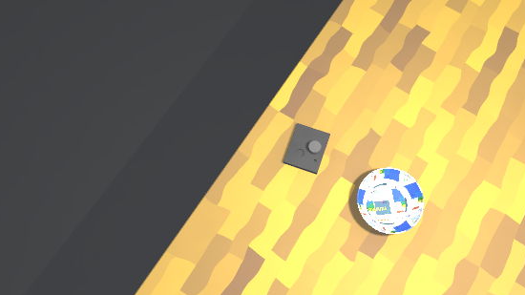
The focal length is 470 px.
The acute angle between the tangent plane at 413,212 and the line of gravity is 31°.
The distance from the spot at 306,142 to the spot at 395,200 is 0.179 m.
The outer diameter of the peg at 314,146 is 0.021 m.
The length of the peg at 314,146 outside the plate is 0.012 m.
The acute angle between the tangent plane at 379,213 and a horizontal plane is 0°.
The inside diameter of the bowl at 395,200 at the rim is 0.105 m.
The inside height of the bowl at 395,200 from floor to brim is 0.033 m.
